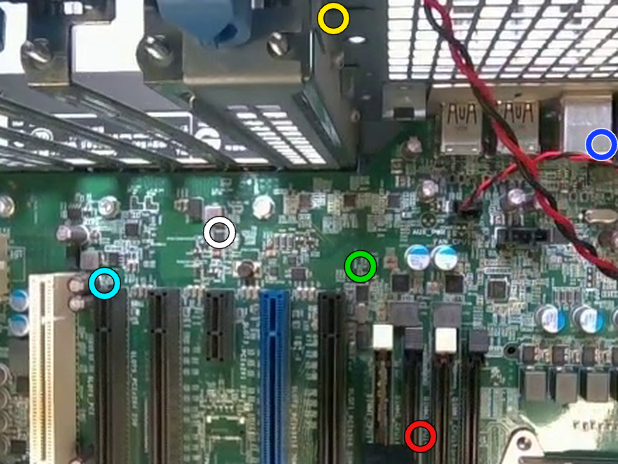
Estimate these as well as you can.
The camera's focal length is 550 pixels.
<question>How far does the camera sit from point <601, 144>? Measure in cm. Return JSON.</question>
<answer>{"result_cm": 16.0}</answer>
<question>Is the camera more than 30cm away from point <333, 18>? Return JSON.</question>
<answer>{"result": false}</answer>
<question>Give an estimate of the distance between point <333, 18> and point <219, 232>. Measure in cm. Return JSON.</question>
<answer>{"result_cm": 10.9}</answer>
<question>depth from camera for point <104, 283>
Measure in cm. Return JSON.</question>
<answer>{"result_cm": 21.0}</answer>
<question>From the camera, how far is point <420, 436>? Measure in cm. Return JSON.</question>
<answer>{"result_cm": 19.1}</answer>
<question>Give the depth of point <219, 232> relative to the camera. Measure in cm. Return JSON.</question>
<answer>{"result_cm": 20.5}</answer>
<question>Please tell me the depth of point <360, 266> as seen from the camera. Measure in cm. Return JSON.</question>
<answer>{"result_cm": 19.8}</answer>
